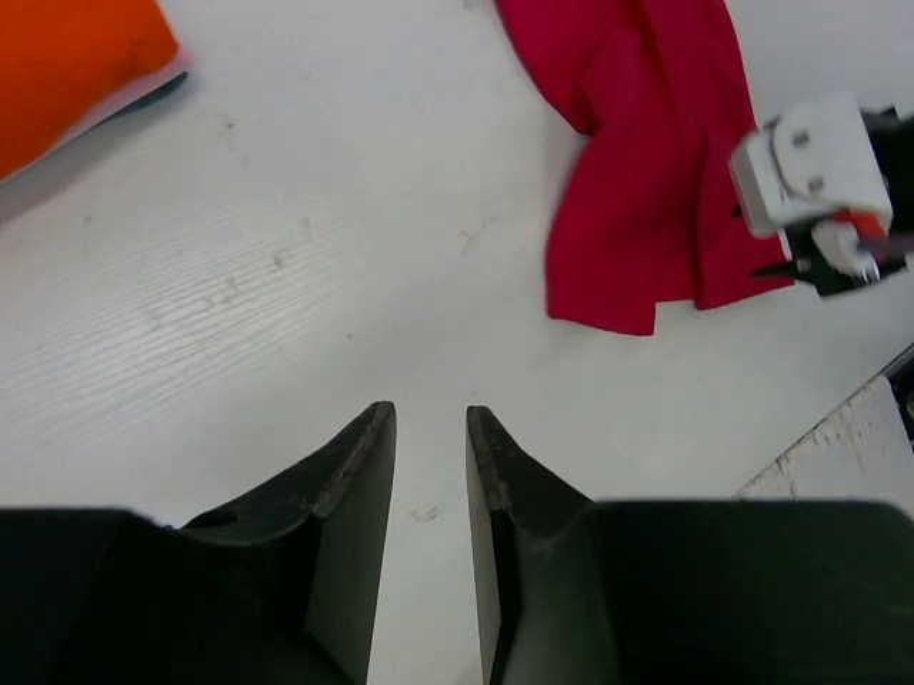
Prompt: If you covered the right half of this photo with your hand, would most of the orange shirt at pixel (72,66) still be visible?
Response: Yes

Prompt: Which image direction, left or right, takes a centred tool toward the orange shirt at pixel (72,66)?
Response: Left

